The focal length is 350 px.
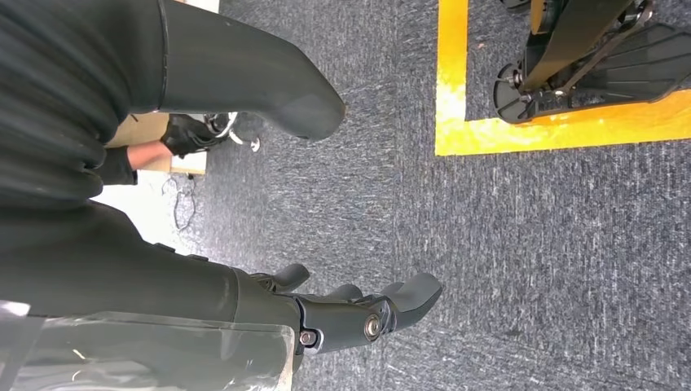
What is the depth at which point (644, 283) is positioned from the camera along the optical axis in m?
0.50

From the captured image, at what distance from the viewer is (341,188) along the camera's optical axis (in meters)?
0.95

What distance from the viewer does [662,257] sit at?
19.07 inches

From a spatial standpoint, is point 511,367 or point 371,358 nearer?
point 511,367

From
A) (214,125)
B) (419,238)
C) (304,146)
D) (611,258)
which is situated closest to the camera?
(611,258)

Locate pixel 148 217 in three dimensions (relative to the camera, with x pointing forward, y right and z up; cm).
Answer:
(220.5, -123.3, -11.2)

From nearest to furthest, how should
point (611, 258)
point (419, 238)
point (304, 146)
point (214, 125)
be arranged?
point (611, 258)
point (419, 238)
point (304, 146)
point (214, 125)

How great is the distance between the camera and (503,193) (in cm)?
64.4

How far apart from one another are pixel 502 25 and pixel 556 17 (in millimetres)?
367

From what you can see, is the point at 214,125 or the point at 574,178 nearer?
the point at 574,178

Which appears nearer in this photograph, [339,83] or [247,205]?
[339,83]

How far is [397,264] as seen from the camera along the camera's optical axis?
81.2 cm

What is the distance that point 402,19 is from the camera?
82.9 cm

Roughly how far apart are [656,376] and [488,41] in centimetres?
60.7

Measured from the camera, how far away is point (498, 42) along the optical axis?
0.66 m

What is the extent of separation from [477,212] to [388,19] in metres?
0.52

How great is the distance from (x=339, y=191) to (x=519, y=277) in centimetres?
49.7

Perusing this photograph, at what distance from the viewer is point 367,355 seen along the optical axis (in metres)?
0.86

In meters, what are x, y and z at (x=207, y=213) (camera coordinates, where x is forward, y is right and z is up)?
(1.568, -0.611, -0.058)

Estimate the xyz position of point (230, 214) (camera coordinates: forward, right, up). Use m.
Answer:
(1.414, -0.458, -0.059)

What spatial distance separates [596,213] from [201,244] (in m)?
1.50

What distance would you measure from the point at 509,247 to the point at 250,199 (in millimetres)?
929

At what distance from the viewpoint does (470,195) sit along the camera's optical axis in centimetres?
69.1
